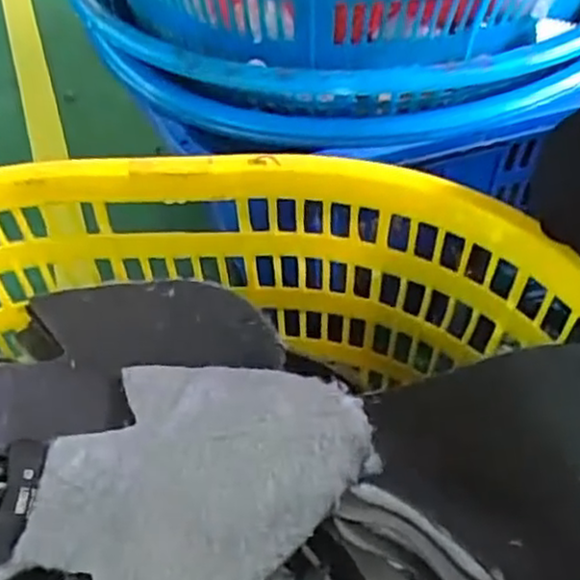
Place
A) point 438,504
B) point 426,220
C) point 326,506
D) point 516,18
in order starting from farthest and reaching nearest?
point 516,18 > point 426,220 > point 438,504 > point 326,506

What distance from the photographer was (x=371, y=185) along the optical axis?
485mm

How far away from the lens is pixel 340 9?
1.638 ft

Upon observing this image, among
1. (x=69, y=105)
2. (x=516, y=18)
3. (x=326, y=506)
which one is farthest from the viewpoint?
(x=69, y=105)

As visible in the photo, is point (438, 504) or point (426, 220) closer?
point (438, 504)

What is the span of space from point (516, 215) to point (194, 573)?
286 millimetres

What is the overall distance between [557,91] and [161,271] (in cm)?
33.1

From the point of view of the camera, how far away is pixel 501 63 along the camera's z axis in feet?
1.65

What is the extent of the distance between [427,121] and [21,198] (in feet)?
0.98

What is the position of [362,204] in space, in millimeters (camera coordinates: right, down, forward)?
(49, -58, 494)

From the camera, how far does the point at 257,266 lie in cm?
56.4

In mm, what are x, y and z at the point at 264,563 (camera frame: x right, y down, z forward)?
(-12, 125, 316)

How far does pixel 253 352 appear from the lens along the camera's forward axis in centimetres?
49.2

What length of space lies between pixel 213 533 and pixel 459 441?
0.548 ft

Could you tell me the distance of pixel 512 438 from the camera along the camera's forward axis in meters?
0.42

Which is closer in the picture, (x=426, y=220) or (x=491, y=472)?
(x=491, y=472)

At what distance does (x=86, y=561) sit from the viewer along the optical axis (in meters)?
0.36

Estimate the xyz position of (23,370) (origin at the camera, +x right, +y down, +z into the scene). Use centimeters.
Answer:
(-19.1, 5.8, 49.7)

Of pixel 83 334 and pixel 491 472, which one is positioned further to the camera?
pixel 83 334

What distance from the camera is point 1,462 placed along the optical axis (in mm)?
432

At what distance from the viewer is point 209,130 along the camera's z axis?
55.3 centimetres

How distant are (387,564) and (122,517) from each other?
14.6 centimetres

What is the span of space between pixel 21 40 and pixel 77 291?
2.107 ft
